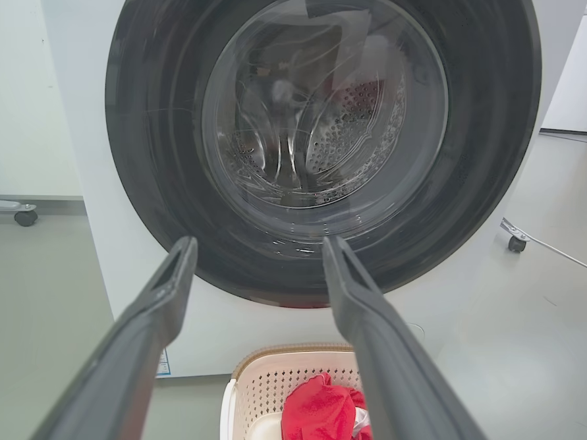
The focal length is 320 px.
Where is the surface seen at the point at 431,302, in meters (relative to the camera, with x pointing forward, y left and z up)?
(0.575, -0.237, -0.144)

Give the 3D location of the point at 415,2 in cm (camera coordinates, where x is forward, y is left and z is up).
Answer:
(34.3, -12.3, 22.0)

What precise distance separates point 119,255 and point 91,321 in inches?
14.22

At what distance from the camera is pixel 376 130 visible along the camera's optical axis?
452 millimetres

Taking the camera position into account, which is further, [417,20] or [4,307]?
[4,307]

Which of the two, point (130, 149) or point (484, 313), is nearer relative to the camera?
point (130, 149)

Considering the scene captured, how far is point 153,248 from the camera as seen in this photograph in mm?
424

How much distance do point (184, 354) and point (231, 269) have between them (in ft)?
0.722

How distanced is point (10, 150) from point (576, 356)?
168.5 centimetres

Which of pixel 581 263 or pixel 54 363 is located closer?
pixel 54 363

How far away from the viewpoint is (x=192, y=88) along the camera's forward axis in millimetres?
346

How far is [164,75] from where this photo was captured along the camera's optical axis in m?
0.322

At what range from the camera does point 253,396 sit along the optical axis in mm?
500

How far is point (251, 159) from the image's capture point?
43.7cm

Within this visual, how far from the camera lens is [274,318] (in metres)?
0.514

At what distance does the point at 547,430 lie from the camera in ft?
1.942

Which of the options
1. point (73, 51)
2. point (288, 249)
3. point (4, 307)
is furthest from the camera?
point (4, 307)

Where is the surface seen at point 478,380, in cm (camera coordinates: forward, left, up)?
(67.4, -38.0, -32.9)

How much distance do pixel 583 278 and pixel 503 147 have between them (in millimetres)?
942

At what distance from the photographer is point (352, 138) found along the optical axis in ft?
1.492

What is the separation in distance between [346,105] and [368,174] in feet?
0.338

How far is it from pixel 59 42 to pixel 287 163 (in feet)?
0.957

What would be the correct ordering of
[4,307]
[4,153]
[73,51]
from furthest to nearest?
1. [4,153]
2. [4,307]
3. [73,51]
